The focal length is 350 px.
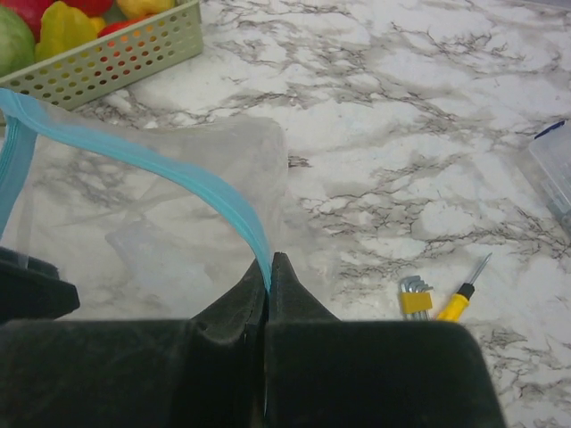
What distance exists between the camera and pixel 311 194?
41.5 cm

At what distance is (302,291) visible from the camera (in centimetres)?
10.1

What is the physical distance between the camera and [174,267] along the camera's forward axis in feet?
1.226

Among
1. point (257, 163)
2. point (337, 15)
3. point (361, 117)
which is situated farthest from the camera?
point (337, 15)

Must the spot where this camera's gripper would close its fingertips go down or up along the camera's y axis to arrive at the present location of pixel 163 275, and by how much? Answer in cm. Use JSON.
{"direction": "down", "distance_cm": 4.3}

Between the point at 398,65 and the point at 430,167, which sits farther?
the point at 398,65

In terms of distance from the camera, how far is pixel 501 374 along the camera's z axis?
0.367 meters

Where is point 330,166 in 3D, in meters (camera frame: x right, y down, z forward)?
(0.052, -0.060, 0.427)

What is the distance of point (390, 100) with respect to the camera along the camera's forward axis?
1.516ft

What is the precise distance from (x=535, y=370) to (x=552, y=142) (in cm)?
26.1

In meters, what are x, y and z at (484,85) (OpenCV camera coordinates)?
(0.273, -0.181, 0.481)

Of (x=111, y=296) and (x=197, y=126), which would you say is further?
(x=197, y=126)

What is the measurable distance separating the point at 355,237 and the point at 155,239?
222mm

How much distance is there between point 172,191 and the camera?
39.8cm

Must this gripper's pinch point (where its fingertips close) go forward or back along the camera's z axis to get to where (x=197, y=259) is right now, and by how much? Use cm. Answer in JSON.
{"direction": "forward", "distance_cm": 22.7}

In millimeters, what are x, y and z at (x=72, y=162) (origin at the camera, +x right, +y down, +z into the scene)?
(-252, -62, 407)

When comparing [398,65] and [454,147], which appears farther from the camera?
[398,65]

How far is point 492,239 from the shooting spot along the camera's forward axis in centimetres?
41.2

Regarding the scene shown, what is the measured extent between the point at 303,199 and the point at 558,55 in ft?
1.449

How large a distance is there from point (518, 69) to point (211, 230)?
1.581ft

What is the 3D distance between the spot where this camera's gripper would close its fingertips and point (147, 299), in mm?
268

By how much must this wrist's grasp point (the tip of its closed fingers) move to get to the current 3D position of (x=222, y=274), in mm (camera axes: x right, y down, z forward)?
(-63, 42, 223)

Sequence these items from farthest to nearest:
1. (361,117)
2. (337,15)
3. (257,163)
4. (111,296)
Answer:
1. (337,15)
2. (361,117)
3. (257,163)
4. (111,296)

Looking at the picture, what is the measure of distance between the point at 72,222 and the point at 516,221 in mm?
518

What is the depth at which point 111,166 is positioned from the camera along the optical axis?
16.08 inches

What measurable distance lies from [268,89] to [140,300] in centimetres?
29.9

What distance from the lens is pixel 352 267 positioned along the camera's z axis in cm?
39.1
